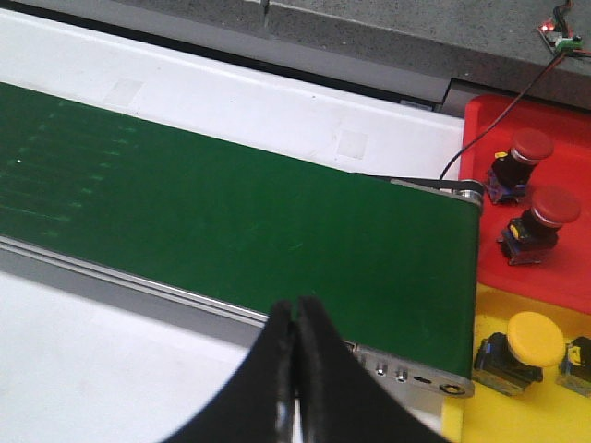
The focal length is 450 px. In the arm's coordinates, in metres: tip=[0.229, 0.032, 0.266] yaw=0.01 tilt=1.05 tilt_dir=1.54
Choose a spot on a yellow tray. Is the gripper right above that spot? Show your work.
Yellow tray: pixel (499, 309)
Spot straight below the gripper: below the picture
Offset right in the picture: about 0.182 m
Offset up in the picture: about 0.131 m
Picture right, in the arm's axes = (cos(yaw), sin(yaw)) = (cos(0.01), sin(0.01)) = (1.000, 0.010)
Picture up, in the arm's axes = (-sin(yaw), cos(yaw)) = (-0.010, 1.000)
Move = offset right * picture right + offset up * picture up = 0.182 * (1.000, 0.010) + 0.131 * (-0.010, 1.000) = (0.181, 0.133) m
Goal = tip + move = (0.229, 0.032) + (0.181, 0.133) = (0.410, 0.165) m
Distance to move = sqrt(0.181^2 + 0.133^2) = 0.225 m
Lined up (within 0.02 m)? 0.225 >= 0.02, so no
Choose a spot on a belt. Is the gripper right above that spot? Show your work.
Belt: pixel (232, 212)
Spot straight below the gripper: below the picture
Offset right in the picture: about -0.042 m
Offset up in the picture: about 0.179 m
Picture right, in the arm's axes = (cos(yaw), sin(yaw)) = (cos(0.01), sin(0.01)) = (1.000, 0.010)
Picture up, in the arm's axes = (-sin(yaw), cos(yaw)) = (-0.010, 1.000)
Move = offset right * picture right + offset up * picture up = -0.042 * (1.000, 0.010) + 0.179 * (-0.010, 1.000) = (-0.044, 0.179) m
Goal = tip + move = (0.229, 0.032) + (-0.044, 0.179) = (0.185, 0.211) m
Distance to move = sqrt((-0.044)^2 + 0.179^2) = 0.184 m
Lined up (within 0.02 m)? 0.184 >= 0.02, so no
